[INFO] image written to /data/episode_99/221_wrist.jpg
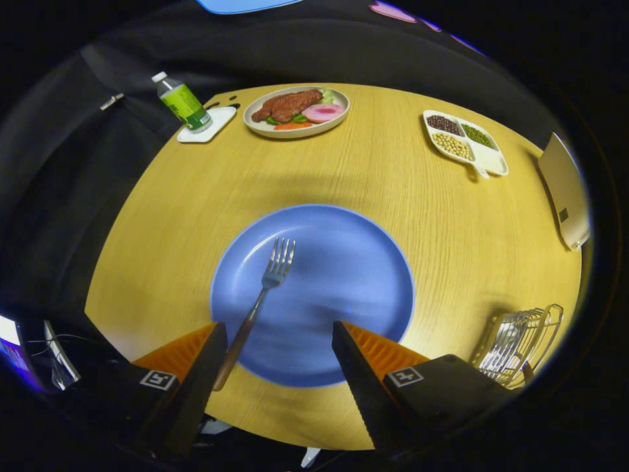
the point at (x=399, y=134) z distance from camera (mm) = 315
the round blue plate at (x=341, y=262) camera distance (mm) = 222
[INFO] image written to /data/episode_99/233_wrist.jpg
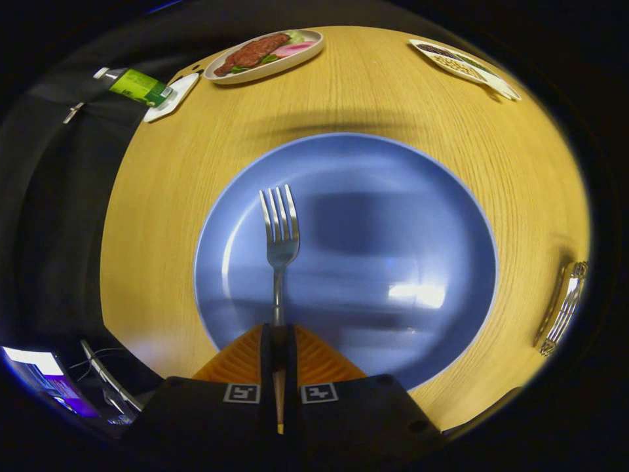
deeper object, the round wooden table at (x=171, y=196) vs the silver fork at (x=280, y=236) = round wooden table
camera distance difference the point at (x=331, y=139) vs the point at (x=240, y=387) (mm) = 84
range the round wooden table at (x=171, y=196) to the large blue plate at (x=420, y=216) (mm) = 256
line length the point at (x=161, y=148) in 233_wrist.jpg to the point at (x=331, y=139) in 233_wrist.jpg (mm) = 279
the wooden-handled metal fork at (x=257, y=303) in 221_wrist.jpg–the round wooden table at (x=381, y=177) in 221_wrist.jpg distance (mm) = 237
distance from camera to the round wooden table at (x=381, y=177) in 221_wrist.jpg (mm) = 273
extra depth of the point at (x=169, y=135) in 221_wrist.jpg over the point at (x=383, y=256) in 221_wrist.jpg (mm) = 466
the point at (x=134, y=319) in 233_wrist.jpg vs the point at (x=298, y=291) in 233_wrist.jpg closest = point at (x=298, y=291) in 233_wrist.jpg
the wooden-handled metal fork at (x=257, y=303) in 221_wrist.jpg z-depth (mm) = 208
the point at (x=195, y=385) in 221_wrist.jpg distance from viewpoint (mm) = 62
